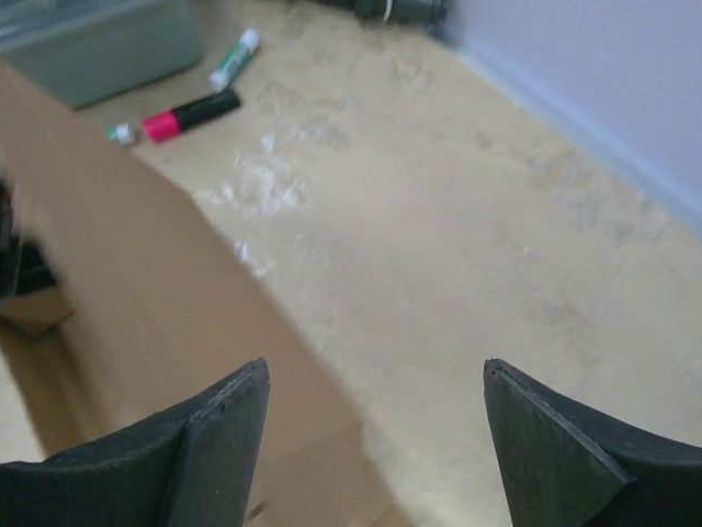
pixel (271, 188) depth value (inches): 20.0
sensor-to-pixel (193, 455) distance (inches): 3.4
pixel (620, 124) distance to camera (inches): 19.8
nearest pick (pixel (547, 400), pixel (544, 58)): pixel (547, 400)
pixel (340, 288) camera distance (inches): 18.4
pixel (620, 124) to pixel (544, 58) straight line (inches): 4.4
